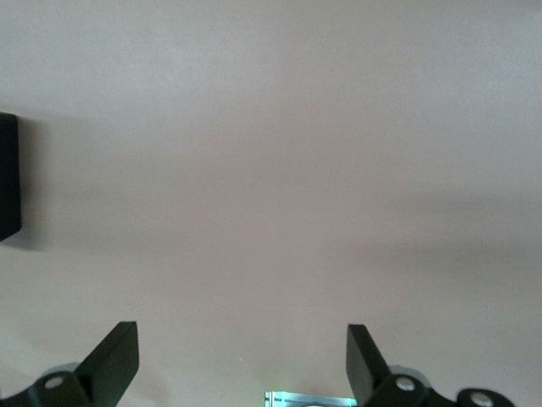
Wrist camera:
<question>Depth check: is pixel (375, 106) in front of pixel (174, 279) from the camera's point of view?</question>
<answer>Yep</answer>
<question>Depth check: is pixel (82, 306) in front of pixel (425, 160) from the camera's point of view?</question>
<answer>Nope</answer>
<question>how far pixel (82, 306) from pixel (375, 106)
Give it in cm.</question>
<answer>66 centimeters</answer>
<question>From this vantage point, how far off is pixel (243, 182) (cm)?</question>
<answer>60 centimeters</answer>
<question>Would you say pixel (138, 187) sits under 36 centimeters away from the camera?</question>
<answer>Nope</answer>
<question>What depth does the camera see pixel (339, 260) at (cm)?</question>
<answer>62 centimeters</answer>
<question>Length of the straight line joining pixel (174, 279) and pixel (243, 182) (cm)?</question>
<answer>23 centimeters</answer>
